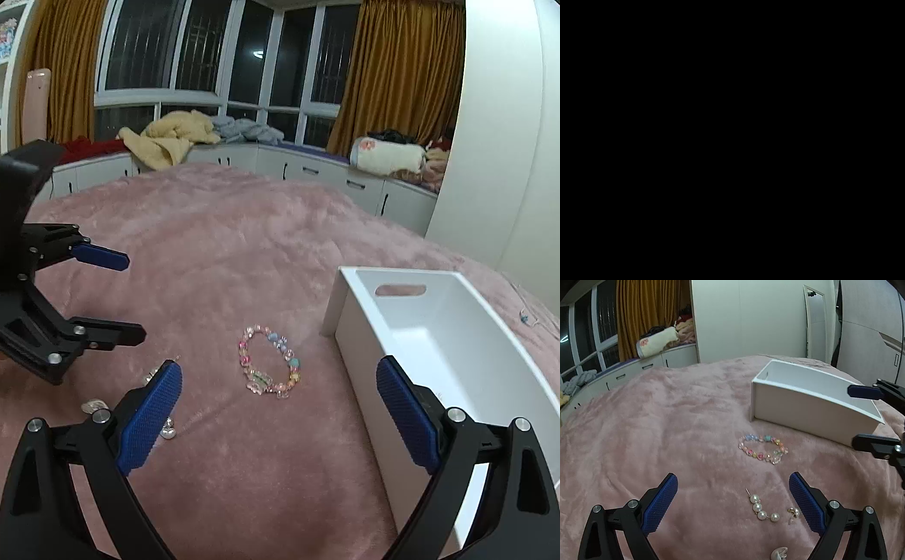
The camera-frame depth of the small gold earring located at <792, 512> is 0.15 m.
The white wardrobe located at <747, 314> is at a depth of 1.04 m.
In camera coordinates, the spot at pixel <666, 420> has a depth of 0.30 m.
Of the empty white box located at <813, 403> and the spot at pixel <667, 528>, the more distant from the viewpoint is the empty white box located at <813, 403>.
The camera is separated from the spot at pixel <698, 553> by 0.11 m.
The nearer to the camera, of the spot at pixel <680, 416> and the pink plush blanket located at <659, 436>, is the pink plush blanket located at <659, 436>.
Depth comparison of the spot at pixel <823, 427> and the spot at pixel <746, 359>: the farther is the spot at pixel <746, 359>.
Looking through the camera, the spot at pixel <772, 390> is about 0.26 m away.
